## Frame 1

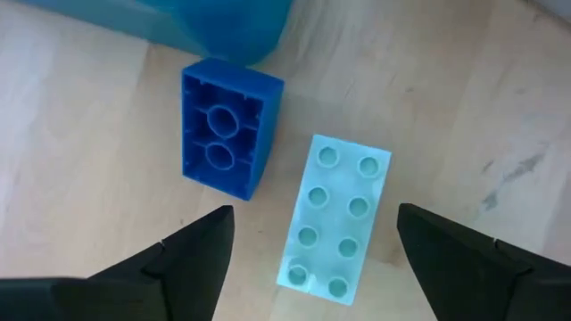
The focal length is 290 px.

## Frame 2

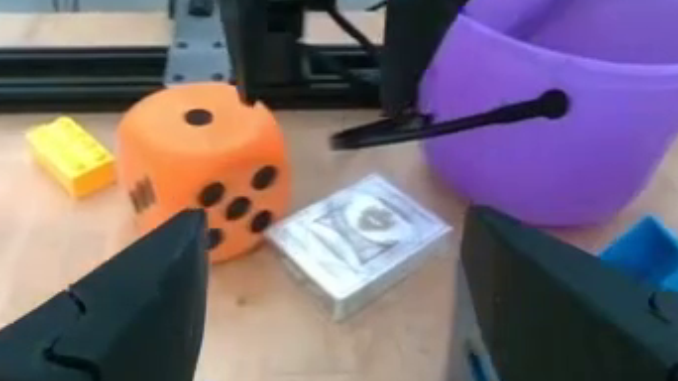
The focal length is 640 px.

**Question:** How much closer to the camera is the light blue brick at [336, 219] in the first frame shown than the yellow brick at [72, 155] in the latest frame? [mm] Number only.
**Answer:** 316

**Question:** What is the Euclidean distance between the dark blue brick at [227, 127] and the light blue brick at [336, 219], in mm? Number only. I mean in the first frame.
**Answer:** 55

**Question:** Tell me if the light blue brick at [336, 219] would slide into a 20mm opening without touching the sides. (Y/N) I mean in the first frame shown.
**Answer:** N

